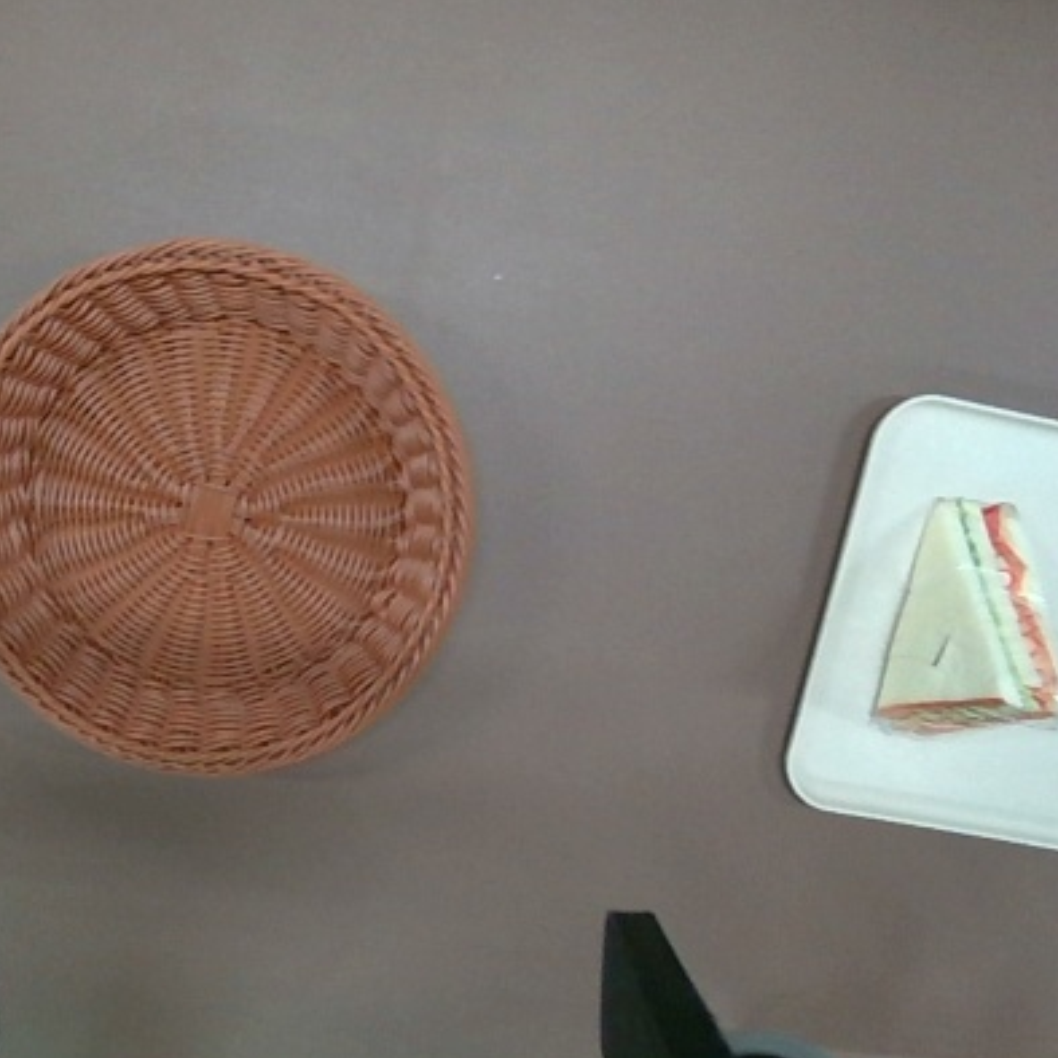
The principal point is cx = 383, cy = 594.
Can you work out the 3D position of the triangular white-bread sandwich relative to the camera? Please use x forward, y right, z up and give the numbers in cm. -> (58.0, 32.9, -3.1)
